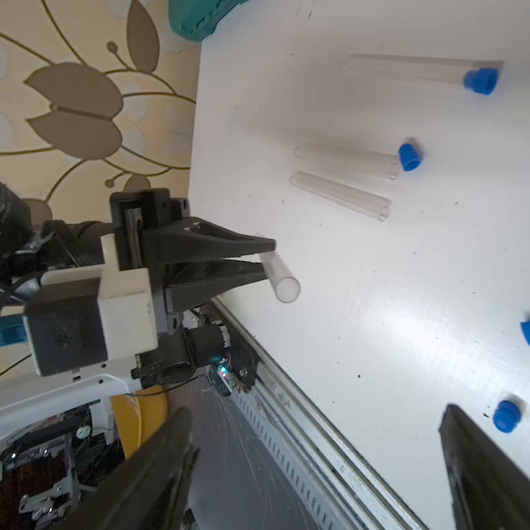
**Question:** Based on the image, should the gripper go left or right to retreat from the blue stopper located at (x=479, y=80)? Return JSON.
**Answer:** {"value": "left"}

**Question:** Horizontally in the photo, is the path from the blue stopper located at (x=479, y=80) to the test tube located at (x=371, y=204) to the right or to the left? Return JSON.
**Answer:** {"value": "left"}

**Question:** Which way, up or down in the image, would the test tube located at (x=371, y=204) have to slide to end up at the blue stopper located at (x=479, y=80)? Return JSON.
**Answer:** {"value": "up"}

